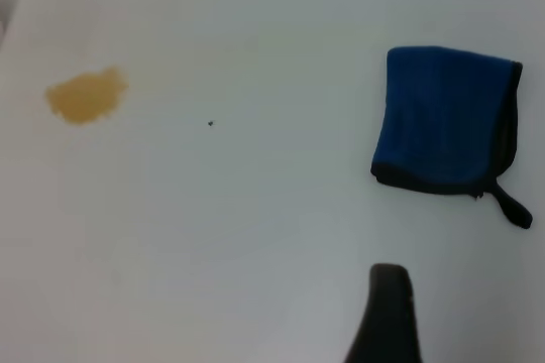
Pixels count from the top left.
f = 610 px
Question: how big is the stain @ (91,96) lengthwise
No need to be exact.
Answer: roughly 3 in

